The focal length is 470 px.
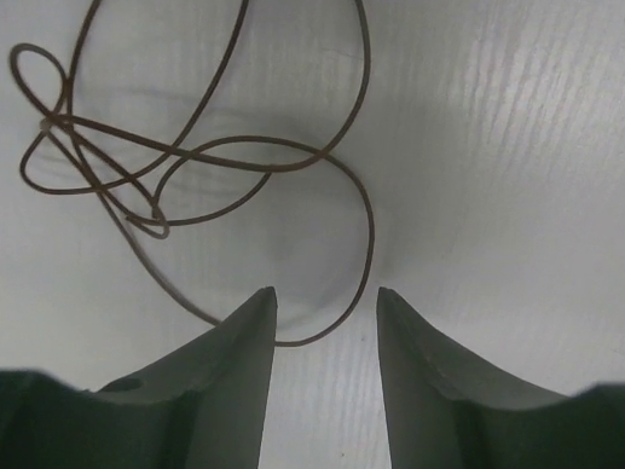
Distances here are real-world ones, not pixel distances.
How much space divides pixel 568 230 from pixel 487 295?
3.2cm

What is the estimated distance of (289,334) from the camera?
173 millimetres

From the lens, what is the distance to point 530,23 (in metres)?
0.124

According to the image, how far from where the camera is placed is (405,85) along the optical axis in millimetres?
134

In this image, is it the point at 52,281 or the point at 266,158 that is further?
the point at 52,281

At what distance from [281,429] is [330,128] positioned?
12.4 cm

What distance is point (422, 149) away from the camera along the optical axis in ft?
0.461

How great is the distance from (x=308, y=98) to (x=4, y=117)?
0.337 feet

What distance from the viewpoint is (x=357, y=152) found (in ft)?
0.473

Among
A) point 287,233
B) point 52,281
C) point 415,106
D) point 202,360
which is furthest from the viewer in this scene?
point 52,281

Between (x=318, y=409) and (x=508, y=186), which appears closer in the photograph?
(x=508, y=186)

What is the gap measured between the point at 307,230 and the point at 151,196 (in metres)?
0.054

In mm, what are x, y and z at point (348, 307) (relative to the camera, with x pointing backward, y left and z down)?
(-165, -13, 26)

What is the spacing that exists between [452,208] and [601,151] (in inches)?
1.75

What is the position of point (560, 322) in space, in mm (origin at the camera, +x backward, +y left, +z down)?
(-155, -83, 29)

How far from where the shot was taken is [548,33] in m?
0.124

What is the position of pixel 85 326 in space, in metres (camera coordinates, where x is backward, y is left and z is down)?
(-0.187, 0.090, 0.037)

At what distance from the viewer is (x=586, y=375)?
16.1cm

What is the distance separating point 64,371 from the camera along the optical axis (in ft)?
0.651

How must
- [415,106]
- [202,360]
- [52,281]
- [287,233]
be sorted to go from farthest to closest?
[52,281]
[287,233]
[415,106]
[202,360]

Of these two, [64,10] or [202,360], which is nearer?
[202,360]

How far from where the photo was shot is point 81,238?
0.563 ft

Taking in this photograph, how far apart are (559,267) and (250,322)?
10.2cm
